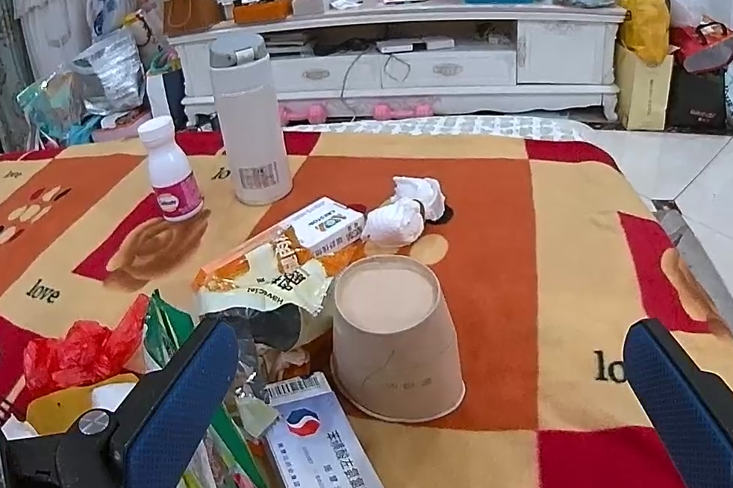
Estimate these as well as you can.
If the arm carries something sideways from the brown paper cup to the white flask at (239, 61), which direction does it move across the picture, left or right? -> left
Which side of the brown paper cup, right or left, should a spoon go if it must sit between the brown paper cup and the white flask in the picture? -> left
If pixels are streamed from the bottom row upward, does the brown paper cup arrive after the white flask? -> no
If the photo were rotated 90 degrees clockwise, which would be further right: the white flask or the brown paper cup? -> the white flask
